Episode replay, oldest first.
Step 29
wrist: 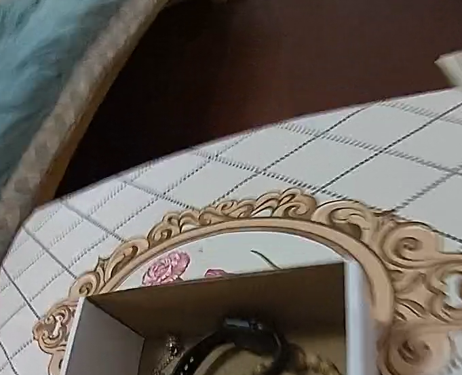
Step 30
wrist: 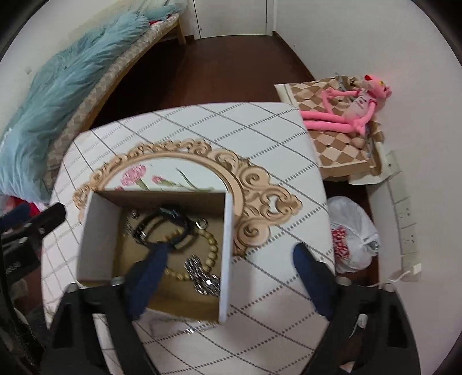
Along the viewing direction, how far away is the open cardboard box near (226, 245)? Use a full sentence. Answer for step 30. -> The estimated depth of the open cardboard box near (226, 245) from the camera is 6 inches.
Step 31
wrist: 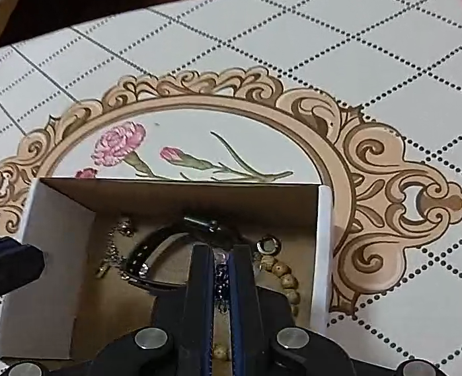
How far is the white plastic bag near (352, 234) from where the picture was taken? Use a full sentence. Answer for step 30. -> As far as I can tell, the white plastic bag near (352, 234) is 18 inches from the camera.
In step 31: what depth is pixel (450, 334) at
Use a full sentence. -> The camera is separated from pixel (450, 334) by 8 inches.
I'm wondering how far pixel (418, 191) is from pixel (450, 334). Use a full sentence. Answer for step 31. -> Measured in 3D, the distance from pixel (450, 334) to pixel (418, 191) is 4 inches.
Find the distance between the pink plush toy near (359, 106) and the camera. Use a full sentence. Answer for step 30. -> The picture puts the pink plush toy near (359, 106) at a depth of 17 inches.
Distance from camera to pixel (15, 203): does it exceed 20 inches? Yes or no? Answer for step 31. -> no
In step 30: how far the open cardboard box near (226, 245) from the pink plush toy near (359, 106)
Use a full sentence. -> In the real scene, the open cardboard box near (226, 245) and the pink plush toy near (359, 106) are separated by 25 inches, point to point.
